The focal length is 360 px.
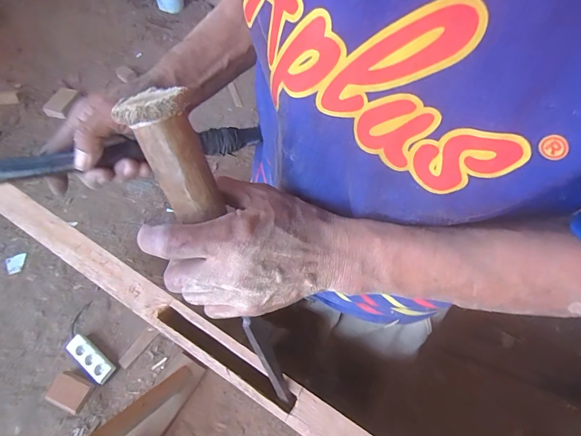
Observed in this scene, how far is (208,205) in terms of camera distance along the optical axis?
0.806ft

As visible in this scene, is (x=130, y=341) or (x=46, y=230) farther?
(x=130, y=341)

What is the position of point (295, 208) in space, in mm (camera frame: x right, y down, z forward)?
(4, -7, 269)

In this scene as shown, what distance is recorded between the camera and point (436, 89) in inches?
6.55

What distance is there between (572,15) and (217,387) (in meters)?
1.22

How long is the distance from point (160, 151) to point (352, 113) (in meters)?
0.12

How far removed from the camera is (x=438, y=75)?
16.1 cm

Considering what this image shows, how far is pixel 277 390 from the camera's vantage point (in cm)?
36.1

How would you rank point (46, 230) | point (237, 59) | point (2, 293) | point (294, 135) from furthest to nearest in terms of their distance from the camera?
1. point (2, 293)
2. point (46, 230)
3. point (237, 59)
4. point (294, 135)

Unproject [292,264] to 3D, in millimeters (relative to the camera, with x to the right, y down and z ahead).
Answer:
(1, 33, 255)

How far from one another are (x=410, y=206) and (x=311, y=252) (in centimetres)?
7.7

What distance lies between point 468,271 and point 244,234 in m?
0.16

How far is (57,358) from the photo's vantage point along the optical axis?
1.27 meters

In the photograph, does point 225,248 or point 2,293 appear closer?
point 225,248

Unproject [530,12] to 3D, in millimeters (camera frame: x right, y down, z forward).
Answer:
(85, -73, 129)

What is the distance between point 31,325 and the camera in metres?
1.30

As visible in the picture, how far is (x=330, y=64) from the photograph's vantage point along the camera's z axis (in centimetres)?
19.7

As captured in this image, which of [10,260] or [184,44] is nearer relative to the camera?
[184,44]

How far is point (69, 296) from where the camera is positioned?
4.483 feet

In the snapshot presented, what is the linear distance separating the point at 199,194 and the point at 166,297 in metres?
0.22

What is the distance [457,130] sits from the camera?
178 mm

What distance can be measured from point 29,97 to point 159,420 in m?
1.97

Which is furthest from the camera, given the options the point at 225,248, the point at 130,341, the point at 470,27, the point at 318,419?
the point at 130,341
